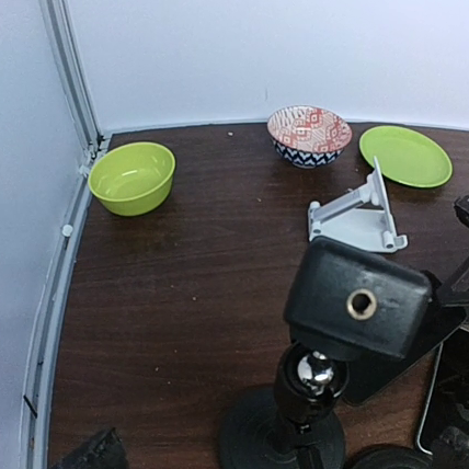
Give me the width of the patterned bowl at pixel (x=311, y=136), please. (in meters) Approximately 0.114 m.
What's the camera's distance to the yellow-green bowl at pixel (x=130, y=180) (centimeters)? Approximately 46.9 cm.
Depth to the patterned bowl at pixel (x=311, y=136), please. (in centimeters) Approximately 53.8 cm.
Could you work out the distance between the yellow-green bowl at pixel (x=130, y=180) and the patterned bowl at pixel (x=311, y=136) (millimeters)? Approximately 273 mm.
